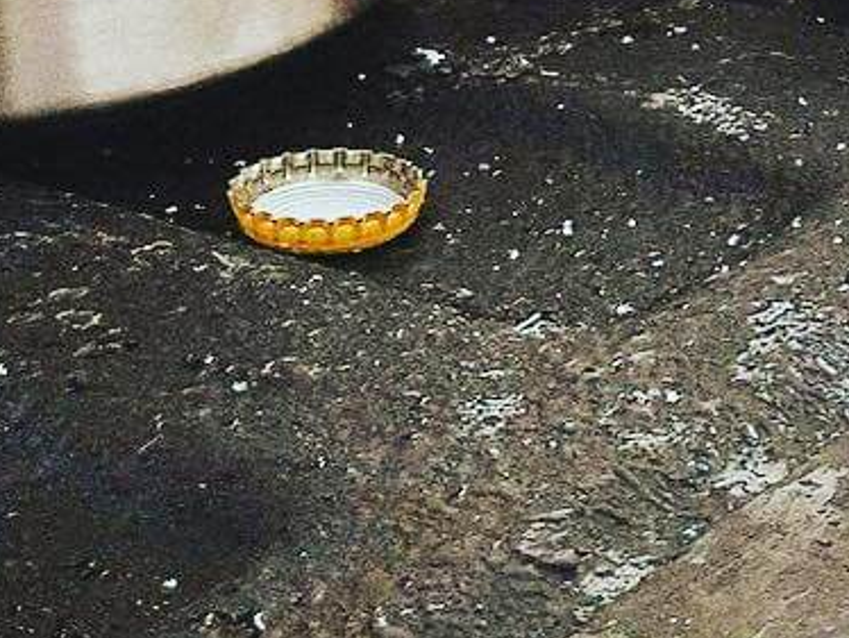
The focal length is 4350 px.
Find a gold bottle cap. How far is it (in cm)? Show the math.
Pixel: (328, 200)
Edges: (230, 205), (423, 196)
Apparent size = sqrt((423 - 230)**2 + (205 - 196)**2) = 193 px
Real size ~ 3.2 cm
Depth = focal length * real size / apparent size = 4350 * 3.2 / 193 = 72.1 cm
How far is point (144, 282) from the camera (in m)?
0.687
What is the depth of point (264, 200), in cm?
71.4
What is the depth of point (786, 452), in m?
0.646
